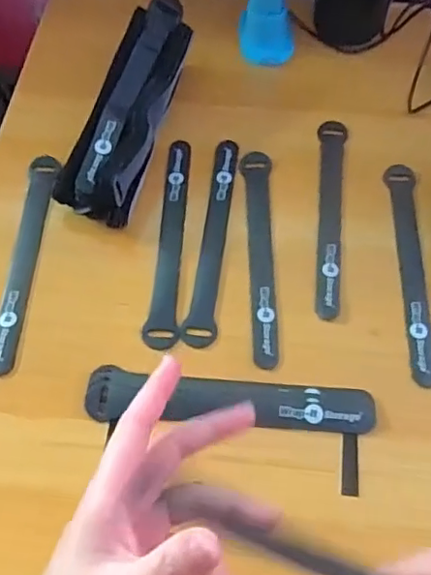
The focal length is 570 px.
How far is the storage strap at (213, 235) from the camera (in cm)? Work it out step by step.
Opposite edges: (222, 141), (197, 348)
Actual size ≈ 17.0 cm
Size in pixels = √((222 − 197)² + (348 − 141)²) = 209 px
Distance from the camera = focal length × actual size / size in pixels = 570 × 17.0 / 209 = 46.4 cm
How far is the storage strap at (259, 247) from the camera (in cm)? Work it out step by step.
Opposite edges: (255, 151), (264, 369)
Actual size ≈ 17.6 cm
Size in pixels = √((264 − 255)² + (369 − 151)²) = 218 px
Distance from the camera = focal length × actual size / size in pixels = 570 × 17.6 / 218 = 46.0 cm
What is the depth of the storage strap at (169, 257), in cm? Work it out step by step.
Opposite edges: (173, 143), (158, 350)
Actual size ≈ 17.0 cm
Size in pixels = √((173 − 158)² + (350 − 143)²) = 208 px
Distance from the camera = focal length × actual size / size in pixels = 570 × 17.0 / 208 = 46.6 cm
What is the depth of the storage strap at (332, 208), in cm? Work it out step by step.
Opposite edges: (333, 121), (329, 321)
Actual size ≈ 16.9 cm
Size in pixels = √((333 − 329)² + (321 − 121)²) = 200 px
Distance from the camera = focal length × actual size / size in pixels = 570 × 16.9 / 200 = 48.2 cm
